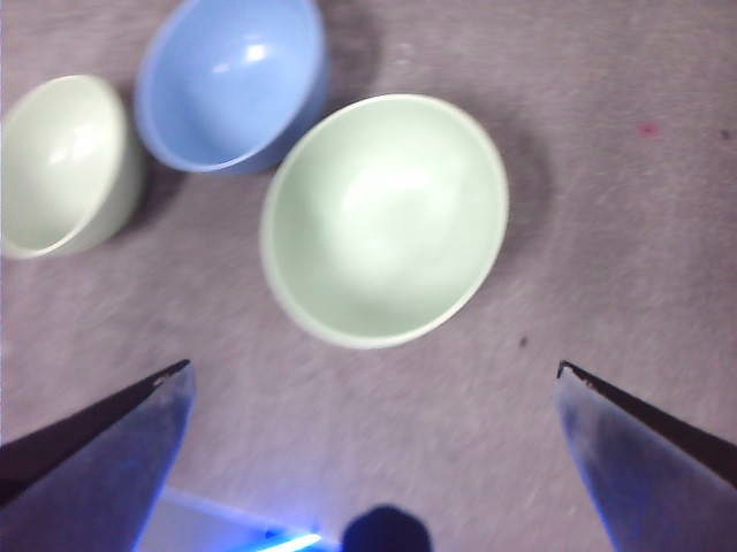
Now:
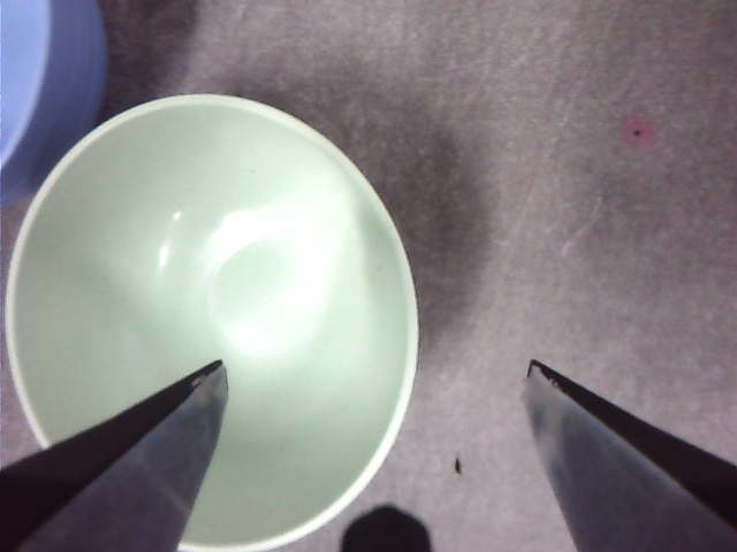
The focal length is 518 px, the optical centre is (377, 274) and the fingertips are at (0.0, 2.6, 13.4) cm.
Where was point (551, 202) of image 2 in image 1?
[592, 172]
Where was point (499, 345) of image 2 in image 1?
[556, 260]
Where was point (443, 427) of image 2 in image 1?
[515, 315]
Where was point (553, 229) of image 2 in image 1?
[593, 187]
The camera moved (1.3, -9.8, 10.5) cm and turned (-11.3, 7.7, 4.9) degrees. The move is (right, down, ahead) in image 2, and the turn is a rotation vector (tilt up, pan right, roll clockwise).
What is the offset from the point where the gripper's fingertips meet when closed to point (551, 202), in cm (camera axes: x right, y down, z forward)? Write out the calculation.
Same point in image 1: (592, 172)
Lens distortion: small
With the camera's turn undone = (592, 172) rotated by (11.3, -7.7, -4.9) degrees = (511, 52)
Parallax in y = 52 - 202 = -150 px
Pixels from centre = 52 - 274 = -222 px
Depth = (focal length × move down - pixels from centre × move ahead) / parallax = (518 × (-9.8) - (-222) × 10.5) / (-150) = (-5076.4 - (-2331)) / (-150) = -2745.4 / (-150) = 18.3 cm
Right of the camera = (x - centre x) × depth / focal length = (551 - 377) × 18.3 / 518 = 6.1 cm
Down from the camera = (y - centre y) × depth / focal length = (202 - 274) × 18.3 / 518 = -2.5 cm
From the fingertips = (right, down, depth) - fingertips = (6.1, -2.5, 18.3) - (0.0, 2.6, 13.4) = (6.1, -5.1, 4.9) cm
Between the fingers? no
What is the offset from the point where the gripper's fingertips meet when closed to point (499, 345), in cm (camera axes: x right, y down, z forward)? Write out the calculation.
Same point in image 1: (556, 260)
Lens distortion: small
With the camera's turn undone = (556, 260) rotated by (11.3, -7.7, -4.9) degrees = (479, 146)
Parallax in y = 146 - 345 = -199 px
Pixels from centre = 146 - 274 = -128 px
Depth = (focal length × move down - pixels from centre × move ahead) / parallax = (518 × (-9.8) - (-128) × 10.5) / (-199) = (-5076.4 - (-1344)) / (-199) = -3732.4 / (-199) = 18.8 cm
Right of the camera = (x - centre x) × depth / focal length = (499 - 377) × 18.8 / 518 = 4.4 cm
Down from the camera = (y - centre y) × depth / focal length = (345 - 274) × 18.8 / 518 = 2.6 cm
From the fingertips = (right, down, depth) - fingertips = (4.4, 2.6, 18.8) - (0.0, 2.6, 13.4) = (4.4, 0.0, 5.4) cm
Between the fingers? no
